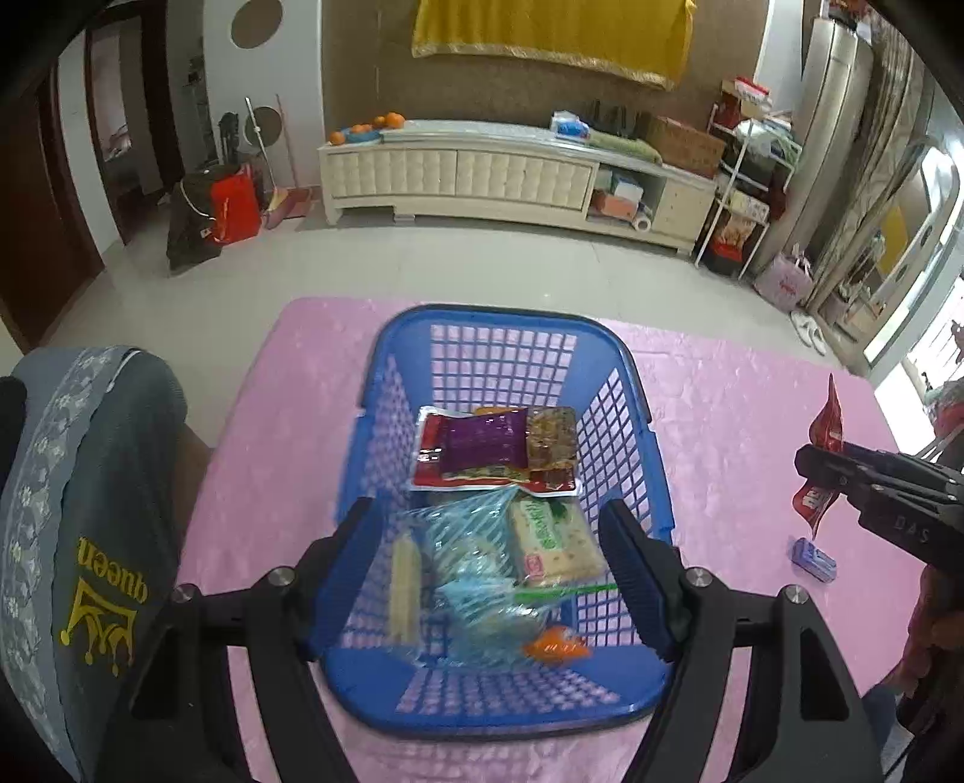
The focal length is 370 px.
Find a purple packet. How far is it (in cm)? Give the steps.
Location: (493, 438)
Endpoints: (441, 444), (525, 438)
Span in pixels = √((525 - 441)² + (444 - 438)²) = 84 px
Actual span ≈ 7.2 cm
Depth = focal length · actual span / span in pixels = 370 · 7.2 / 84 = 31.7 cm
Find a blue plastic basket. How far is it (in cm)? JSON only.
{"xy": [437, 355], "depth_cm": 28.6}
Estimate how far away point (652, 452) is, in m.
0.206
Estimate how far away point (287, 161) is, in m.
1.361
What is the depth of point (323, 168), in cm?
119.0
